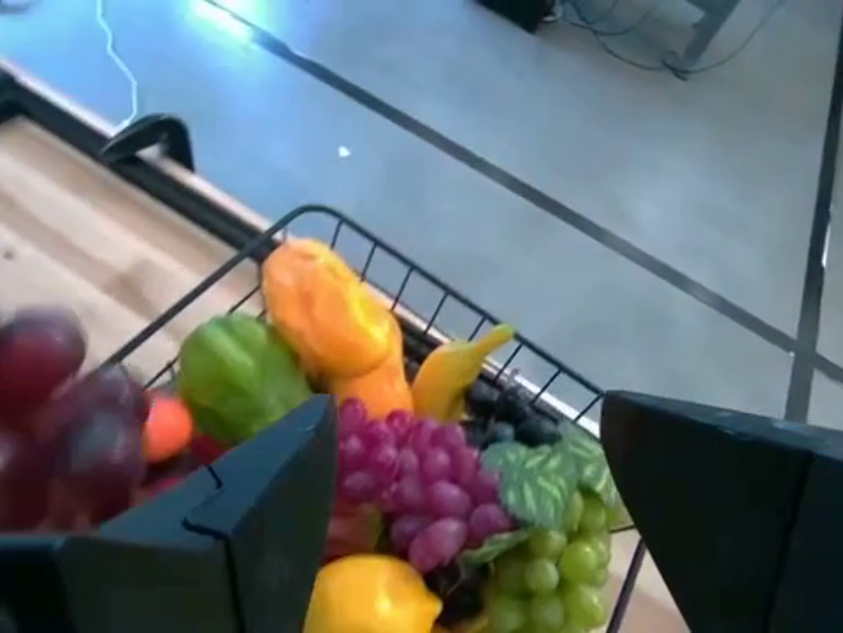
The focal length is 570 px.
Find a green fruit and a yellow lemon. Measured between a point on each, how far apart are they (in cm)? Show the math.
Green fruit: at (578, 563), depth ≈ 27.8 cm
Yellow lemon: at (371, 598), depth ≈ 25.9 cm
Offset in the image plane ≈ 10.0 cm
Depth offset = 27.8 − 25.9 = 1.9 cm
Total distance = √(offset in the image plane² + depth offset²) = √(10.0² + 1.9²) = 10.2 cm
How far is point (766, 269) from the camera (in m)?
2.091
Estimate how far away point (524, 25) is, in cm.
259.0
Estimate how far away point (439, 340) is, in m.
0.474
